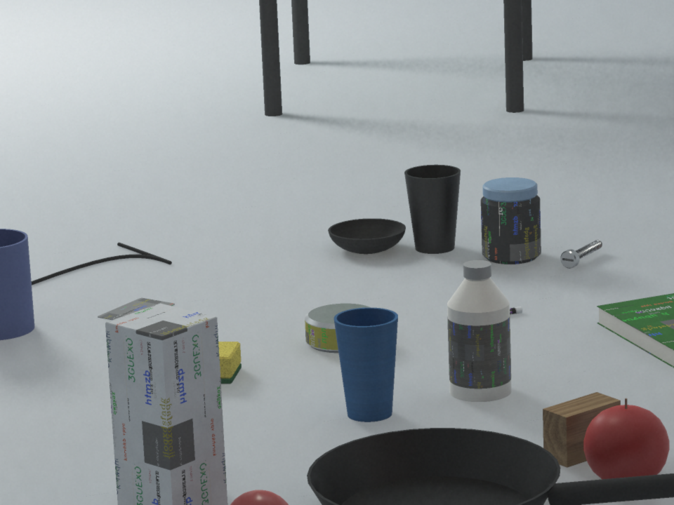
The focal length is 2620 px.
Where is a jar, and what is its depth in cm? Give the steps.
Position in the image: (510, 221)
Endpoints: (510, 177), (511, 263)
Span in the image = √((511 - 510)² + (263 - 177)²) = 86 px
Actual span ≈ 11.0 cm
Distance from the camera = focal length × actual span / span in the image = 2620 × 11.0 / 86 = 335.1 cm
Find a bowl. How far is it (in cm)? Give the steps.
Position in the image: (367, 235)
Endpoints: (329, 236), (402, 236)
Span in the image = 402 - 329 = 73 px
Actual span ≈ 9.3 cm
Distance from the camera = focal length × actual span / span in the image = 2620 × 9.3 / 73 = 333.8 cm
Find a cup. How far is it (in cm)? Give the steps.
Position in the image: (433, 206)
Endpoints: (432, 165), (432, 253)
Span in the image = 253 - 165 = 88 px
Actual span ≈ 11.8 cm
Distance from the camera = focal length × actual span / span in the image = 2620 × 11.8 / 88 = 351.3 cm
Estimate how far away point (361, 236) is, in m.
3.405
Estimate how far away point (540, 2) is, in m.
4.926
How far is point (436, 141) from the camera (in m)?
3.916
